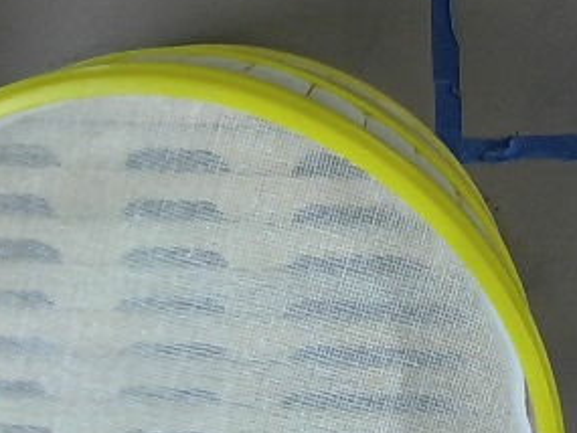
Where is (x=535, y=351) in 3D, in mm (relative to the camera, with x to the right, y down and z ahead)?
(62, 34, 235)

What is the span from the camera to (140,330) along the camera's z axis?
28.2 cm

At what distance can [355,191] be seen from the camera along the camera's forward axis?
0.877ft

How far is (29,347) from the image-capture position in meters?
0.287

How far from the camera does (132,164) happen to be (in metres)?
0.273

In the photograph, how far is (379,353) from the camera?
0.276m

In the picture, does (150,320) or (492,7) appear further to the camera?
(492,7)

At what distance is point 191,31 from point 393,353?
14.8 centimetres

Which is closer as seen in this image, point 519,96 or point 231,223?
point 231,223

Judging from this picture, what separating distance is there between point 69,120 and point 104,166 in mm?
16

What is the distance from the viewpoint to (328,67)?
341mm

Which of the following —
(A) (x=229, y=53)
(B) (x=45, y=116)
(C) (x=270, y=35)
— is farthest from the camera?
(C) (x=270, y=35)

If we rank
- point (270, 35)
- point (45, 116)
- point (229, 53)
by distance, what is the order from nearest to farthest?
point (45, 116) → point (229, 53) → point (270, 35)

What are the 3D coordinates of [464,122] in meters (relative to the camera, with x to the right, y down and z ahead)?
(0.065, -0.035, 0.345)

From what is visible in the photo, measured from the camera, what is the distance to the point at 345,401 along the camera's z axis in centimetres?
27.9

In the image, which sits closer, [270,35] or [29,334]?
[29,334]

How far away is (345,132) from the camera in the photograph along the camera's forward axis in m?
0.234

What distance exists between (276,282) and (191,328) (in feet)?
0.094

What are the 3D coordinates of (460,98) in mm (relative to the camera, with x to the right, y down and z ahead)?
(64, -44, 344)

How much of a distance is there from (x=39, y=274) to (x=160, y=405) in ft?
0.172

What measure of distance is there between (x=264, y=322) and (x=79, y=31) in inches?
5.67

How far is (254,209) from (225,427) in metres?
0.067

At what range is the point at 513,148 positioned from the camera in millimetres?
345
